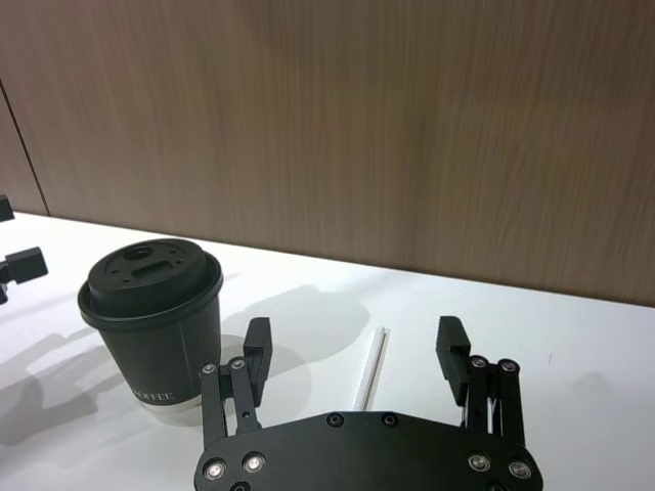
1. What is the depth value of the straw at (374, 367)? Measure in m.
About 0.324m
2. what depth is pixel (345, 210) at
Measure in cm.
About 45.2cm
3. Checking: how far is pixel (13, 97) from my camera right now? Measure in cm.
About 55.3cm
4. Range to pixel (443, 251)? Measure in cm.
About 43.1cm
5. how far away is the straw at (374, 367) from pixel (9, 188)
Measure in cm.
About 67.5cm
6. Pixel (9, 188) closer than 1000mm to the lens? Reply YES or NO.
YES
